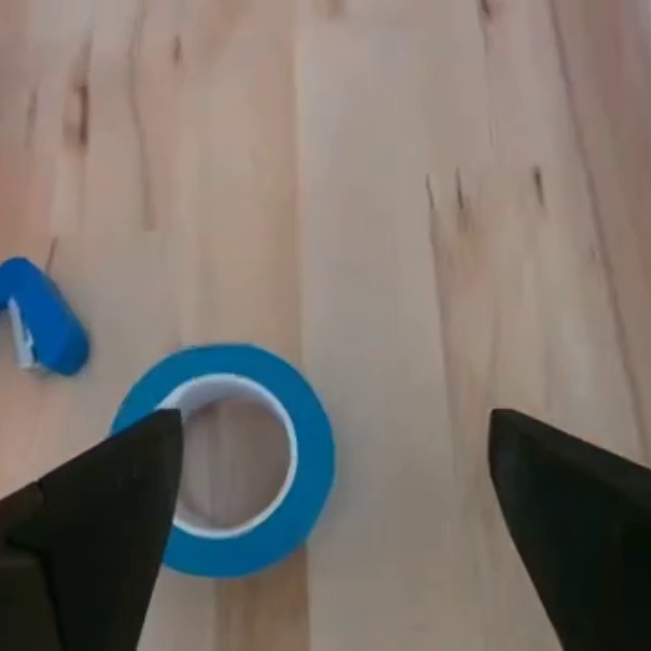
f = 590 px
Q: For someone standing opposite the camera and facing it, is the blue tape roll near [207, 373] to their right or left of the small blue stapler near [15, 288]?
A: left
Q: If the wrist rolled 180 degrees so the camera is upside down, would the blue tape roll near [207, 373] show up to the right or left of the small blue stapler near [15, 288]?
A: left
